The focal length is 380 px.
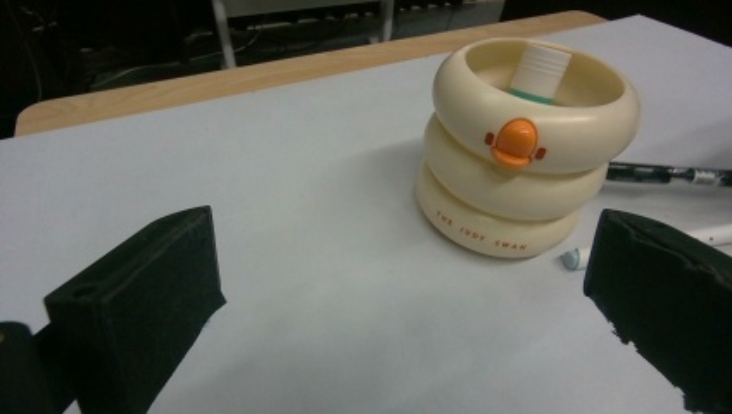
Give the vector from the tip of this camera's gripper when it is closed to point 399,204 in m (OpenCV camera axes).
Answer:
(0.013, -0.010, 0.142)

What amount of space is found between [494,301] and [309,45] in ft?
6.24

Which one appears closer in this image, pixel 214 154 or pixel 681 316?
pixel 681 316

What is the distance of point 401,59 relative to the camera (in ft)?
1.52

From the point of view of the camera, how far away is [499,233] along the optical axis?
0.20 m

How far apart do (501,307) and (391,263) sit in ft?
0.21

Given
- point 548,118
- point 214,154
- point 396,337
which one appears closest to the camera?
point 548,118

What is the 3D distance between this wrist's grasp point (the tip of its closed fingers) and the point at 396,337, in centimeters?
9.5

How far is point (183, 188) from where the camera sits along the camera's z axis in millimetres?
257

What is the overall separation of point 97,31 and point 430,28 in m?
1.64

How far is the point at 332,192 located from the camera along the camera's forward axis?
0.855 ft

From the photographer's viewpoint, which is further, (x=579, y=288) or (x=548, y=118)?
(x=579, y=288)

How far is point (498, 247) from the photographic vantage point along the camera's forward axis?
20.8 centimetres

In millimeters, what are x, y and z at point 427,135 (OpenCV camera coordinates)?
(35, -42, 217)

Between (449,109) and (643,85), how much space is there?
35.2 cm

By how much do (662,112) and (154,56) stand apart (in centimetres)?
179.2

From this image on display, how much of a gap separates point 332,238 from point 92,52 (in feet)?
6.29

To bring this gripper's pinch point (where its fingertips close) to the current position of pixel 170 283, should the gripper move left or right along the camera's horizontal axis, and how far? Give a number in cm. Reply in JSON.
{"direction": "left", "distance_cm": 4.7}

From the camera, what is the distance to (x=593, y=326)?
19.7 centimetres

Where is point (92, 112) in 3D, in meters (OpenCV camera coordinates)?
(-0.257, -0.089, 0.350)

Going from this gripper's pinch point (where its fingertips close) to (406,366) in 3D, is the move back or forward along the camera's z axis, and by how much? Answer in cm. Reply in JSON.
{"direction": "forward", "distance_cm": 6.5}

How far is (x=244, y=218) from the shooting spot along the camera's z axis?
24.0 centimetres

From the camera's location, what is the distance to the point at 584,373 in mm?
180

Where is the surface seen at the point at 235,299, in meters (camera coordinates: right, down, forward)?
(-0.070, 0.049, 0.199)

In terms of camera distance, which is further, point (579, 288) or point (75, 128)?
point (75, 128)

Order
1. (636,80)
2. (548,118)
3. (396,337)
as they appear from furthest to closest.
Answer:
(636,80) > (396,337) > (548,118)

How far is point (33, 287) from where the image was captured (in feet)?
0.65
